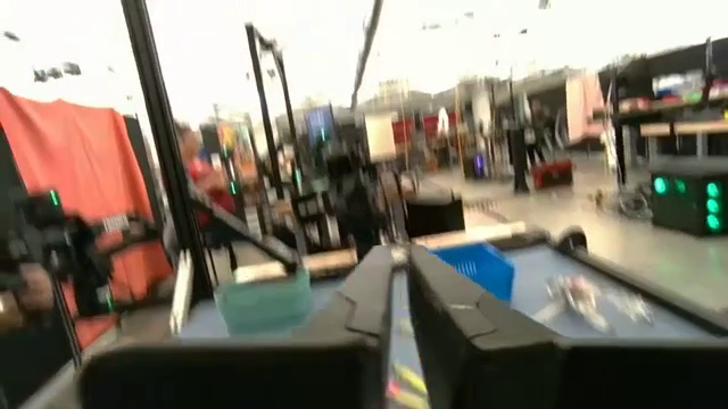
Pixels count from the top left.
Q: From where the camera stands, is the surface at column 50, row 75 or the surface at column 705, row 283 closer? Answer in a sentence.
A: Checking the surface at column 50, row 75 against the surface at column 705, row 283, the one with less depth is the surface at column 705, row 283.
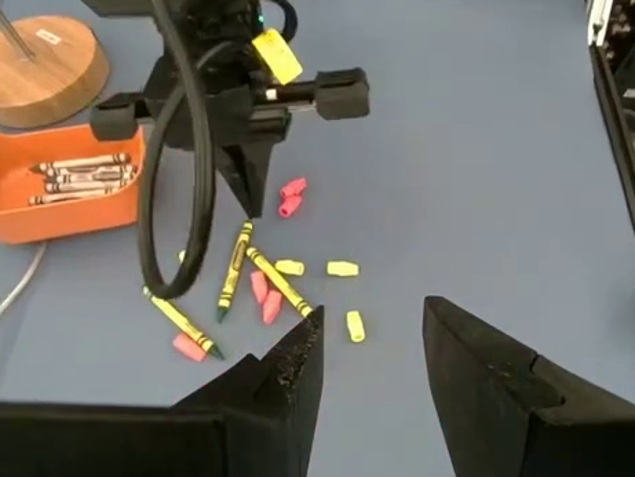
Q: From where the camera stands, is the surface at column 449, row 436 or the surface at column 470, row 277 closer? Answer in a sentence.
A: Checking the surface at column 449, row 436 against the surface at column 470, row 277, the one with less depth is the surface at column 449, row 436.
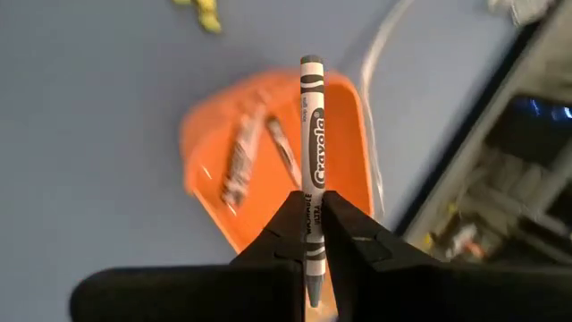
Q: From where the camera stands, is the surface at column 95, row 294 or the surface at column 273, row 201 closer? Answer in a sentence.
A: Checking the surface at column 95, row 294 against the surface at column 273, row 201, the one with less depth is the surface at column 95, row 294.
